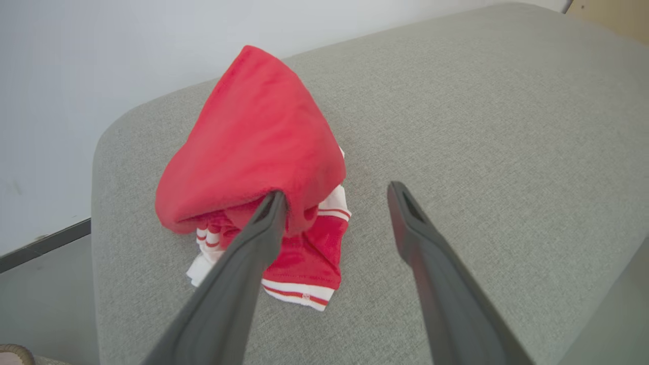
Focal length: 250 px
(1) Judge whether the spot at pixel (x=57, y=221) lies more than 22 cm away from the camera. Return a boolean.
Solution: True
(2) Judge whether the spot at pixel (x=134, y=352) lies more than 29 cm away from the camera. Return a boolean.
Solution: False
(3) Judge whether the spot at pixel (x=150, y=94) lies more than 80 cm away from the camera. Return a boolean.
Solution: False
(4) Judge whether the spot at pixel (x=190, y=26) lies more than 17 cm away from the camera. Return a boolean.
Solution: True
(5) Judge whether the spot at pixel (x=185, y=63) lies more than 31 cm away from the camera. Return a boolean.
Solution: True
